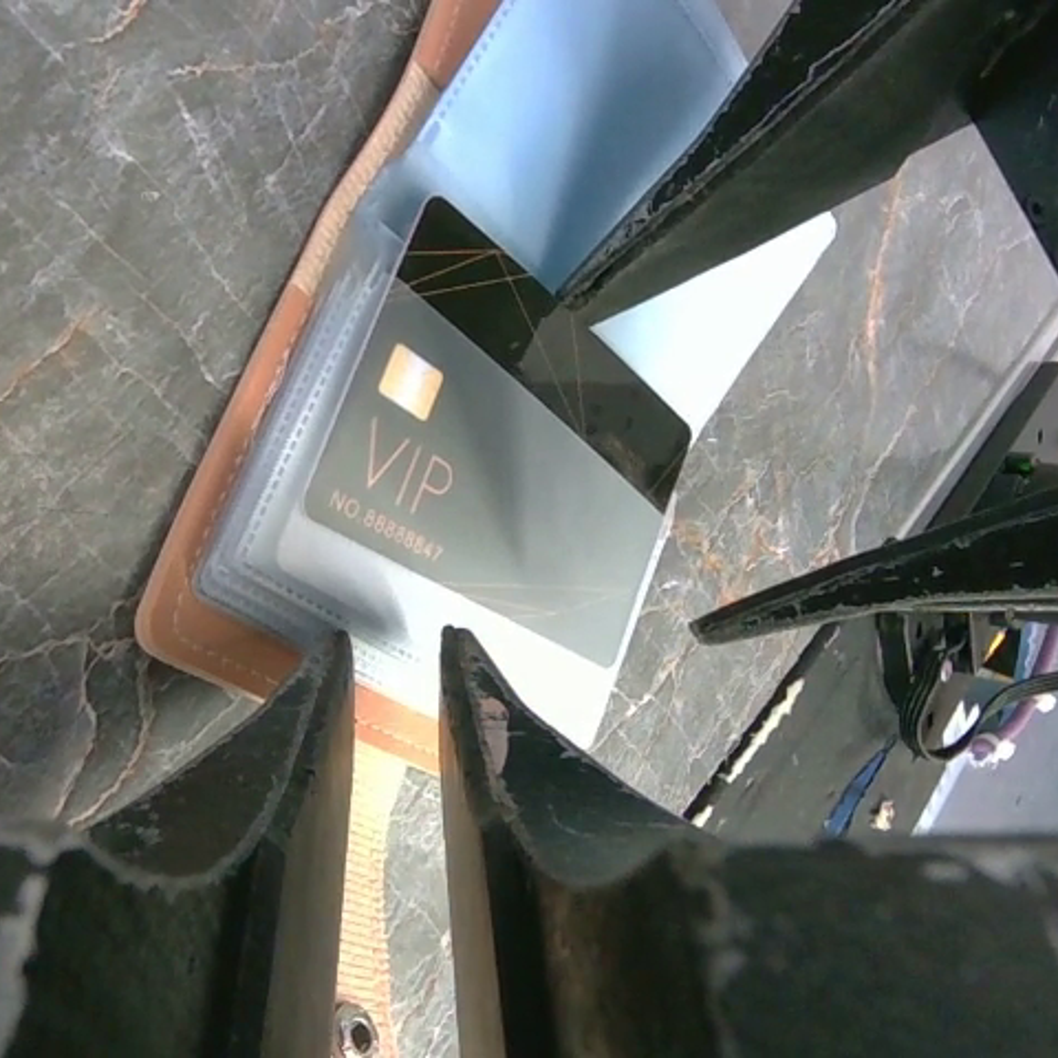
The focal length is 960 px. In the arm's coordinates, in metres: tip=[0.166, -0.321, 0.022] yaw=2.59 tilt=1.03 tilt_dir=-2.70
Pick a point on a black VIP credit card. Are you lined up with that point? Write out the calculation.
Black VIP credit card: pixel (503, 452)
Going straight down, the gripper lands at: (369, 645)
Offset right in the image ≈ 0.026 m
Offset up in the image ≈ 0.031 m
Image right, in the arm's axes = (cos(yaw), sin(yaw)) = (cos(2.59), sin(2.59)) = (-0.852, 0.524)
Image up, in the arm's axes = (-sin(yaw), cos(yaw)) = (-0.524, -0.852)
Move = offset right × image right + offset up × image up = 0.026 × (-0.852, 0.524) + 0.031 × (-0.524, -0.852) = (-0.038, -0.013) m
Goal = tip + move = (0.166, -0.321) + (-0.038, -0.013) = (0.128, -0.334) m
Length of the move = √((-0.038)² + (-0.013)²) = 0.040 m
Lined up (within 0.02 m)? 0.040 ≥ 0.02, so no
